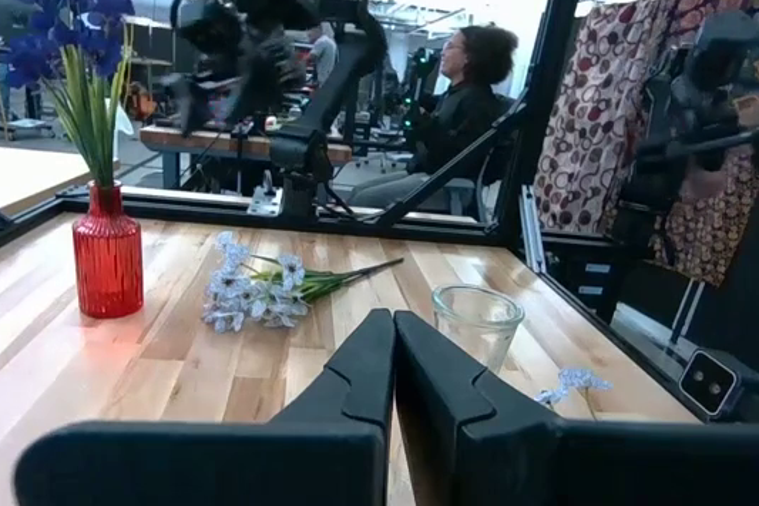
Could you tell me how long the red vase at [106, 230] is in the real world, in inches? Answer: 4.9
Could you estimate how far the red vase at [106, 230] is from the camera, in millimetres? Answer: 426
